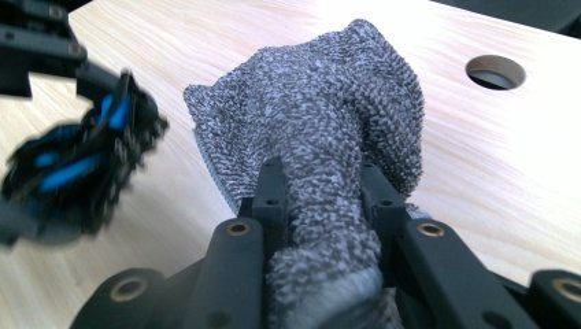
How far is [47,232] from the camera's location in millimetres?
111

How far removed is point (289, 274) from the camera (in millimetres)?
63

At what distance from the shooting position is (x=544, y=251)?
18.7 centimetres

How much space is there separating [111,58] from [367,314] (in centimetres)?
42.4

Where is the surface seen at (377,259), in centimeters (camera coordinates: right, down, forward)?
(2.0, 2.2, 6.9)

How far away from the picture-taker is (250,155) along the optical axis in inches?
4.67

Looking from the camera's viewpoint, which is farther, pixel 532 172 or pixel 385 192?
pixel 532 172

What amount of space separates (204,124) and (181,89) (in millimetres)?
205

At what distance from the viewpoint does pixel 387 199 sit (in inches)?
3.07

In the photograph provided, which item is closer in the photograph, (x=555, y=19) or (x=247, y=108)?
(x=247, y=108)

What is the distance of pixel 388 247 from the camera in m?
0.076

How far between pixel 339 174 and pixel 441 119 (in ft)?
0.689

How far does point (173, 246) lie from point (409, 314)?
19.8 cm

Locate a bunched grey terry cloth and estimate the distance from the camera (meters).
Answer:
(322,117), 0.093 meters

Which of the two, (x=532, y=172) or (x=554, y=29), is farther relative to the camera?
(x=554, y=29)

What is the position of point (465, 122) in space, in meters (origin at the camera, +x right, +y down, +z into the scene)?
(0.147, -0.035, 0.248)

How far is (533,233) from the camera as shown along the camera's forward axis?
0.193m

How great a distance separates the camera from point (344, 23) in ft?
1.135
